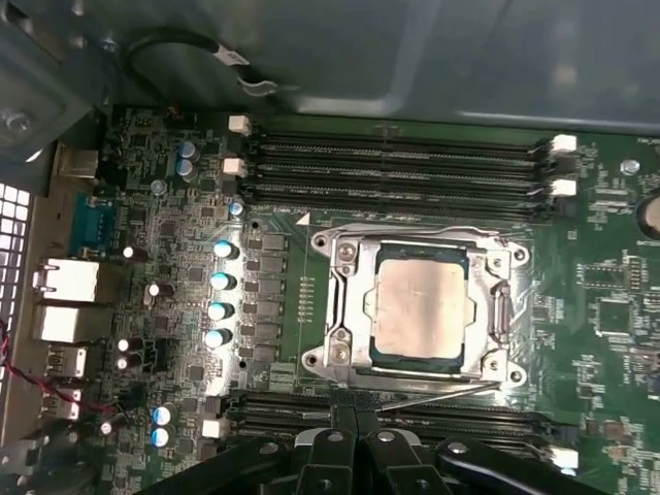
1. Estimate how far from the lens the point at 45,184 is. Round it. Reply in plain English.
From where the picture was taken, the point at 45,184 is about 17 centimetres away.
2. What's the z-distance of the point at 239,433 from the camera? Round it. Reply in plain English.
The photo places the point at 239,433 at a depth of 18 centimetres.
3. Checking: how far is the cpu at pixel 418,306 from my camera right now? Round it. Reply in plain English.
In camera coordinates, the cpu at pixel 418,306 has a depth of 19 centimetres.
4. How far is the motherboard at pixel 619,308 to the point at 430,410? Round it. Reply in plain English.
Measured point to point, the motherboard at pixel 619,308 and the point at 430,410 are 10 centimetres apart.
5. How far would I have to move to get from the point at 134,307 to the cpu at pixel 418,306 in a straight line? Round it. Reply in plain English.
The straight-line distance between the point at 134,307 and the cpu at pixel 418,306 is 14 centimetres.
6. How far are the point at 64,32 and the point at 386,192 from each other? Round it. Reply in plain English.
The actual distance between the point at 64,32 and the point at 386,192 is close to 14 centimetres.
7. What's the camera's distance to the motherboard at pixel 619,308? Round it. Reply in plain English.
As far as I can tell, the motherboard at pixel 619,308 is 19 centimetres from the camera.
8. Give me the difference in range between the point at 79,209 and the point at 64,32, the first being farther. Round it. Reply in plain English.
How much farther the point at 79,209 is than the point at 64,32 from the camera: 6 centimetres.
